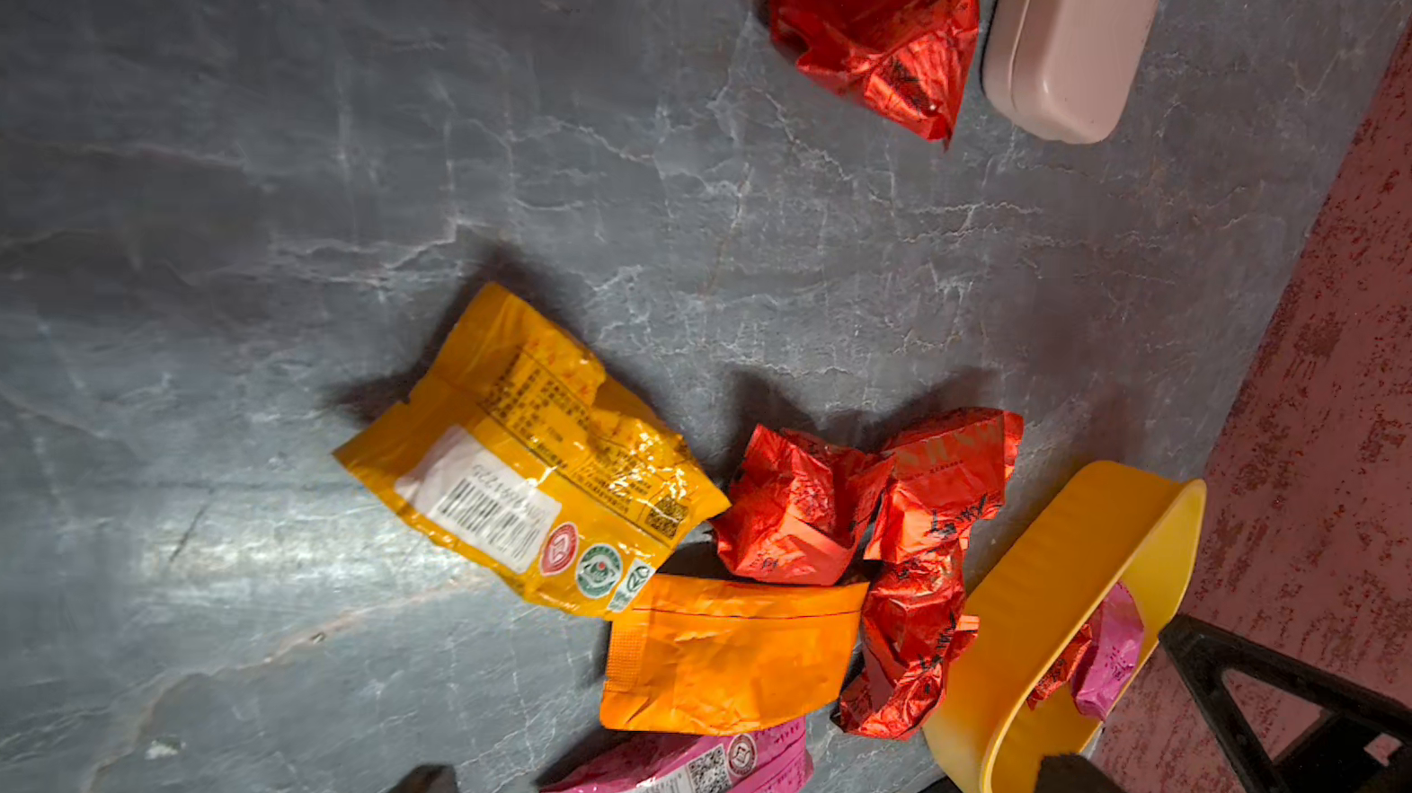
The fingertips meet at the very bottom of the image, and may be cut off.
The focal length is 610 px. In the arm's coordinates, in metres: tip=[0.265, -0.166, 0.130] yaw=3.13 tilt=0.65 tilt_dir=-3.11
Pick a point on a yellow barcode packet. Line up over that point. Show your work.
Yellow barcode packet: at (519, 460)
Going straight down, the gripper lands at: (546, 531)
Offset right in the image ≈ -0.004 m
Offset up in the image ≈ 0.021 m
Image right, in the arm's axes = (cos(yaw), sin(yaw)) = (cos(3.13), sin(3.13)) = (-1.000, 0.012)
Image up, in the arm's axes = (-sin(yaw), cos(yaw)) = (-0.012, -1.000)
Move = offset right · image right + offset up · image up = -0.004 · (-1.000, 0.012) + 0.021 · (-0.012, -1.000) = (0.004, -0.021) m
Goal = tip + move = (0.265, -0.166) + (0.004, -0.021) = (0.269, -0.187) m
Length of the move = √(0.004² + (-0.021)²) = 0.021 m
Lined up before moving (within 0.02 m)? 0.021 ≥ 0.02, so no
